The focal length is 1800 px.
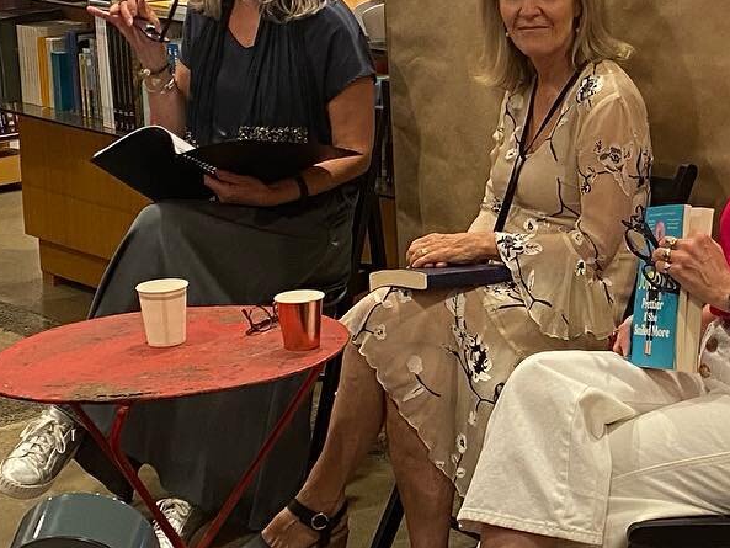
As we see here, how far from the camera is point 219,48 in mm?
4388

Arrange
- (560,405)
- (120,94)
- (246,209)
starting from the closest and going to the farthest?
(560,405) < (246,209) < (120,94)

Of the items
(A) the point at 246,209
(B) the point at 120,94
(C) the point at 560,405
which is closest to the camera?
(C) the point at 560,405

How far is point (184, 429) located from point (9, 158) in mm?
4463

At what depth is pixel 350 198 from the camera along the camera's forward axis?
4258mm

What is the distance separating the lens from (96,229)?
6114mm

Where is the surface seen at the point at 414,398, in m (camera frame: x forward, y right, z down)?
(3.49, 0.10, 0.24)

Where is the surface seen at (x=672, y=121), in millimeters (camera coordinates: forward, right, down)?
(3627, 628, -312)

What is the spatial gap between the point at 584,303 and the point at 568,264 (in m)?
0.08

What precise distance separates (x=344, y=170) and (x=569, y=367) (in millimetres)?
1366

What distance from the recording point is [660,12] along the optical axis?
359cm

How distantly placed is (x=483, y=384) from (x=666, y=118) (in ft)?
2.26

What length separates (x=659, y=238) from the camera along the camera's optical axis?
9.68 feet

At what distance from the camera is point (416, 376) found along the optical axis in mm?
3497

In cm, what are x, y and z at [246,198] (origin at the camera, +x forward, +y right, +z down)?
(419, -27, -17)

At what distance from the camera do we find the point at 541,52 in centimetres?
351

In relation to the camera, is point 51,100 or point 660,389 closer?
point 660,389

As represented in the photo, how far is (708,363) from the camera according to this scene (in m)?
2.97

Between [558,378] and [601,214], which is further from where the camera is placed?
[601,214]

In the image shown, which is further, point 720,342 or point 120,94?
point 120,94

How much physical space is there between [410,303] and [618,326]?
0.41m

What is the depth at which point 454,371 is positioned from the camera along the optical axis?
11.5 feet

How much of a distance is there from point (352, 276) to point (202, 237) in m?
0.37
